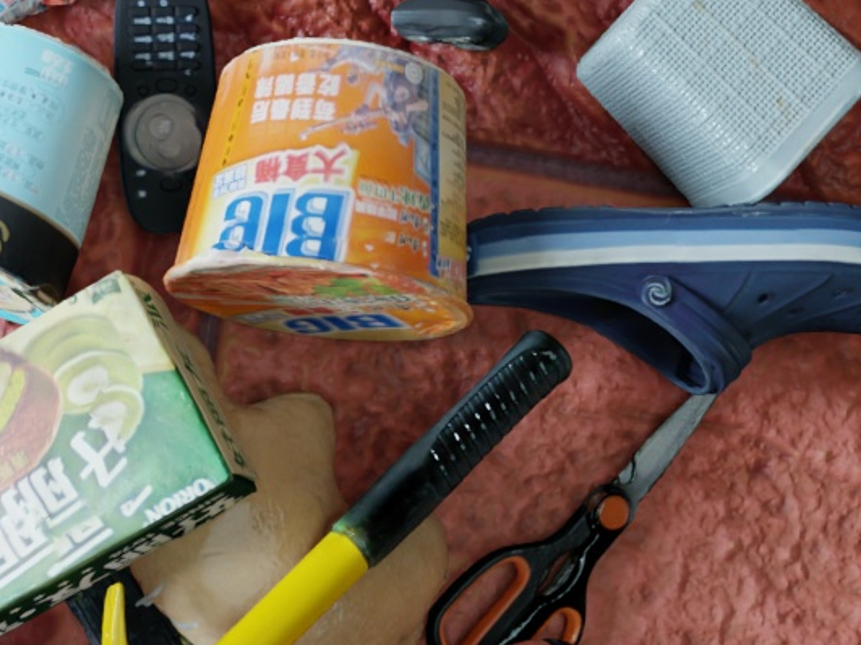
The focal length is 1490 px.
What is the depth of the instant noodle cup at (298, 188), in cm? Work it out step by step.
Opposite edges: (163, 277), (465, 277)
Physical size ≈ 14.7 cm
Size in the image = 465 − 163 = 302 px
Distance = focal length × physical size ÷ size in the image = 1490 × 14.7 ÷ 302 = 72.5 cm
